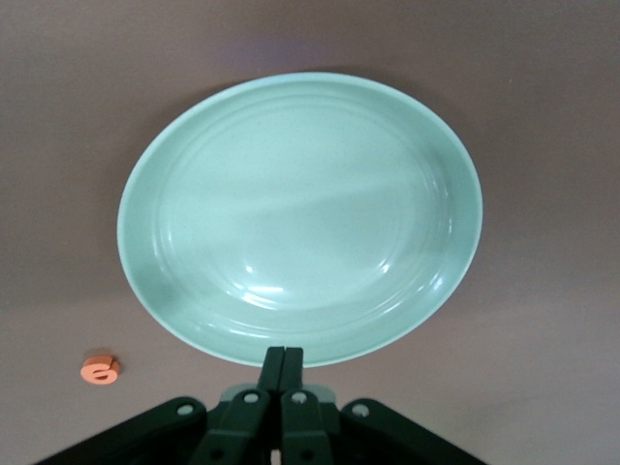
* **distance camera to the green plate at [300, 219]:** 22 cm.
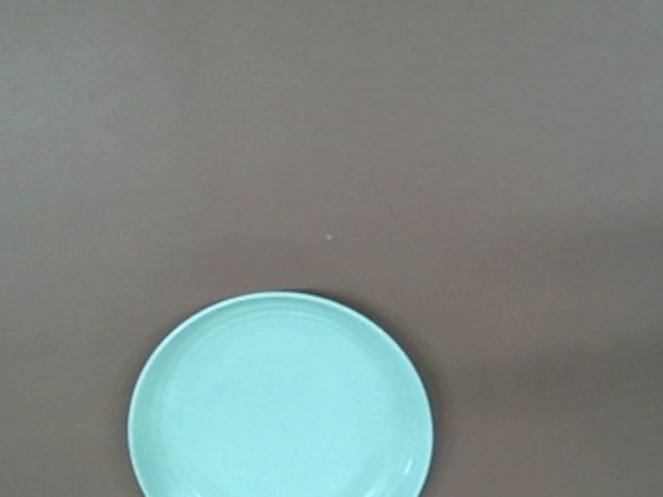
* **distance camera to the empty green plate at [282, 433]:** 49 cm.
